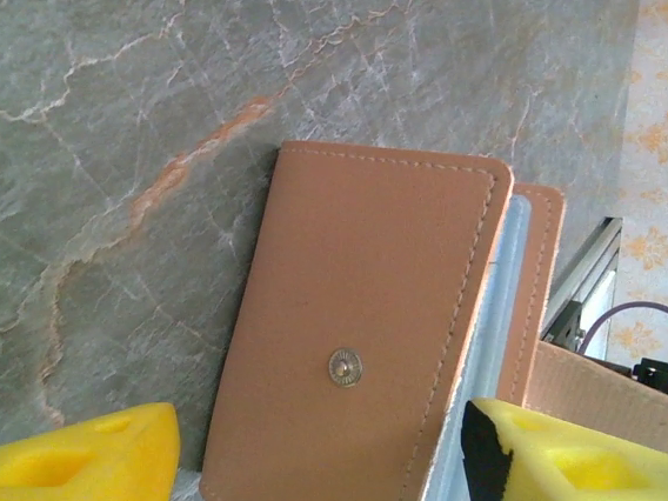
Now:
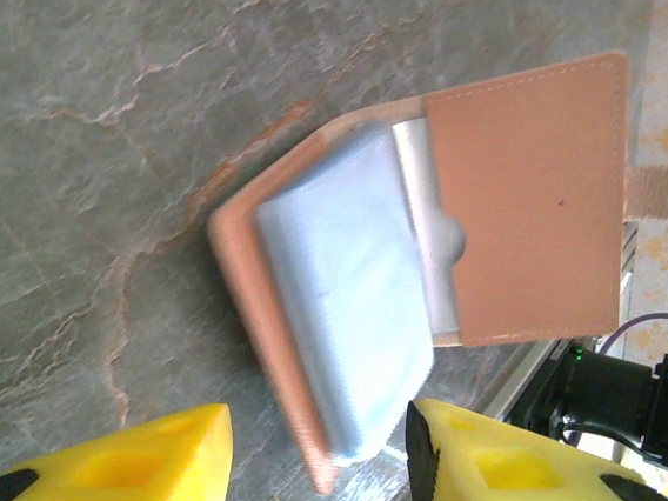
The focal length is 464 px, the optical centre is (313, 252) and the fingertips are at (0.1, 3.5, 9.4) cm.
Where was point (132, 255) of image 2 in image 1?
[66, 264]
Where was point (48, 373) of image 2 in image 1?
out of view
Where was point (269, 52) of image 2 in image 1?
[223, 45]
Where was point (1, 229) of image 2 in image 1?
out of view
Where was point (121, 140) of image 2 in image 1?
[50, 139]
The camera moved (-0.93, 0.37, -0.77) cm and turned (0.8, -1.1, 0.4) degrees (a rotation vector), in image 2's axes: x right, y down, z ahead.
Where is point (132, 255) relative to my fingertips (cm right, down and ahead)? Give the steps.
In image 1: (66, 264)
Lens distortion: small
With the camera's turn undone = (66, 264) rotated by (-0.8, 1.1, -0.4) degrees = (77, 272)
Parallax in x = 77 - 132 = -55 px
Pixels from centre = 77 - 313 = -236 px
Depth = (focal length × move right - pixels from centre × move ahead) / parallax = (464 × (-0.93) - (-236) × (-0.77)) / (-55) = (-431.52 - 181.72) / (-55) = -613.24 / (-55) = 11.1 cm
Right of the camera = (x - centre x) × depth / focal length = (132 - 313) × 11.1 / 464 = -4.3 cm
Down from the camera = (y - centre y) × depth / focal length = (255 - 252) × 11.1 / 464 = 0.1 cm
Offset = (right, down, depth) - fingertips = (-4.3, 0.1, 11.1) - (0.1, 3.5, 9.4) = (-4.4, -3.4, 1.7) cm
Between the fingers? no
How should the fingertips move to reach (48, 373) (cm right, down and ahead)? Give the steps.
In image 1: out of view, so can't triangulate
Depth ≈ 10.1 cm
Right of the camera = (x - centre x) × depth / focal length = (48 - 313) × 10.1 / 464 = -5.8 cm
Down from the camera = (y - centre y) × depth / focal length = (373 - 252) × 10.1 / 464 = 2.6 cm
Offset = (right, down, depth) - fingertips = (-5.8, 2.6, 10.1) - (0.1, 3.5, 9.4) = (-5.9, -0.9, 0.7) cm
Between the fingers? no
